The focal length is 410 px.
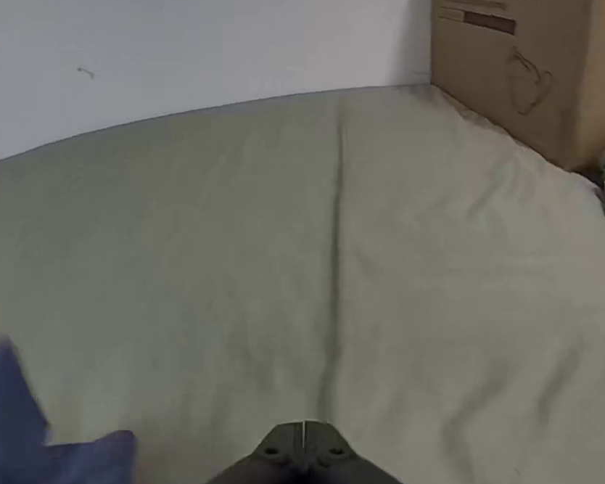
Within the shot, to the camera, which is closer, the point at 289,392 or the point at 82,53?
the point at 289,392

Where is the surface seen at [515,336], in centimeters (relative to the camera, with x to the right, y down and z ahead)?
(18.5, 8.1, 32.1)

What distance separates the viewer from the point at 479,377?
29.2 centimetres

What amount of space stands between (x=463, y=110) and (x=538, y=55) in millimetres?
253

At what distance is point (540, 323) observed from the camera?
0.329m

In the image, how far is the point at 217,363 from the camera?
1.081 ft

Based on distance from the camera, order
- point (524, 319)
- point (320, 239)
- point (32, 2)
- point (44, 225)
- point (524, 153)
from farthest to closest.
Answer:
point (32, 2) > point (524, 153) > point (44, 225) > point (320, 239) > point (524, 319)

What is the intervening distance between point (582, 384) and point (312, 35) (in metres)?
0.981

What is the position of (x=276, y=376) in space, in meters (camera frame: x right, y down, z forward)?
(-0.021, 0.106, 0.313)

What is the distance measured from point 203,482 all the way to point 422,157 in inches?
22.06

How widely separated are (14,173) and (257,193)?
0.686 m

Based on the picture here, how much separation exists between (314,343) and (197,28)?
0.895 metres

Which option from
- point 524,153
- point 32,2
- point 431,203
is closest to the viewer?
point 431,203

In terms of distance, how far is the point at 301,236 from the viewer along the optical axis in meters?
0.475

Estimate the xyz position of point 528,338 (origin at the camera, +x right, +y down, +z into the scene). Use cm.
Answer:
(19.7, 8.3, 31.7)

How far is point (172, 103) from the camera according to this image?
101.6 cm

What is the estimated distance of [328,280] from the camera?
0.406 m

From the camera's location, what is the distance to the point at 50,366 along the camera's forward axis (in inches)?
13.13

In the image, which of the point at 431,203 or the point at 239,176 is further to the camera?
the point at 239,176

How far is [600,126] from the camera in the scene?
547 millimetres

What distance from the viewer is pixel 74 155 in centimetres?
85.0

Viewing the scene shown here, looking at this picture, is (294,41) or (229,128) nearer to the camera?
(229,128)

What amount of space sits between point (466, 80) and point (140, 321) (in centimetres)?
86.7
